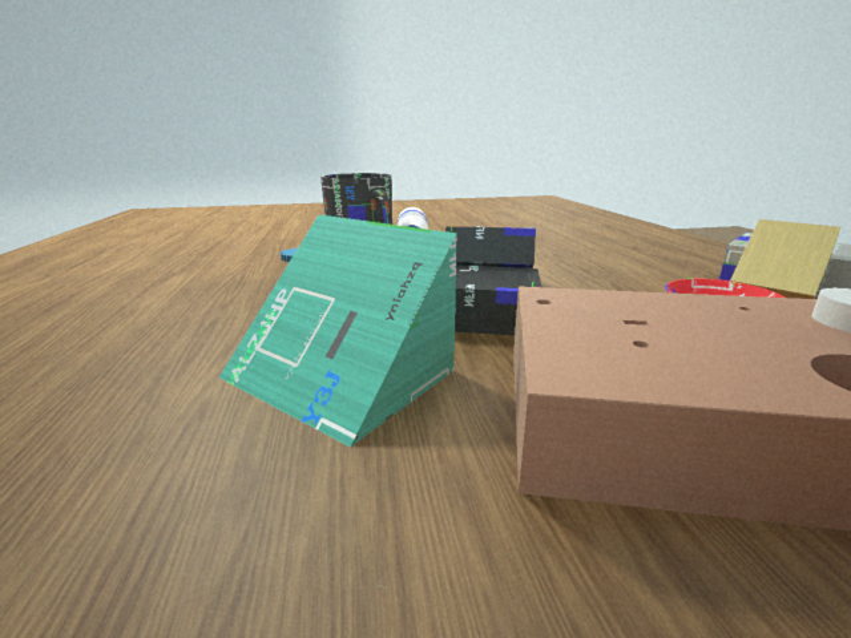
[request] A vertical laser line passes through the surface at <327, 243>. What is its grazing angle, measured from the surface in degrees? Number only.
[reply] 46
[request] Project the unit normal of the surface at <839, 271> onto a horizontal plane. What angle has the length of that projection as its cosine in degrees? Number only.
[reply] 0
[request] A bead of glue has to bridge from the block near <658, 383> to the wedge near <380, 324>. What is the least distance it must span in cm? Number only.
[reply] 4
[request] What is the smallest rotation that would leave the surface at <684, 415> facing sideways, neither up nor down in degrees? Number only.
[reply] 0
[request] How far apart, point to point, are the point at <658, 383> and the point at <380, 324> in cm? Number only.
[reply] 14
